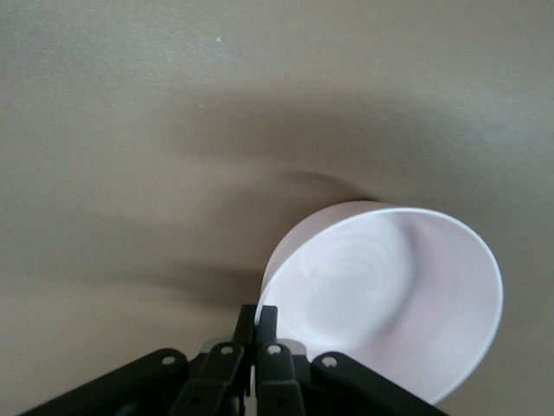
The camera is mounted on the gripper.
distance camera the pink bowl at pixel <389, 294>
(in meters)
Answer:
0.189
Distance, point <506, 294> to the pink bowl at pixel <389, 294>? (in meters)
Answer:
0.083
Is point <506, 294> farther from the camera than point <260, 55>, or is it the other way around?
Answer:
point <506, 294>
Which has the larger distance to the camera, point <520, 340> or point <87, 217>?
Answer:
point <520, 340>
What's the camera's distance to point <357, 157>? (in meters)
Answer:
0.176
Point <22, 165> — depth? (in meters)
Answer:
0.170
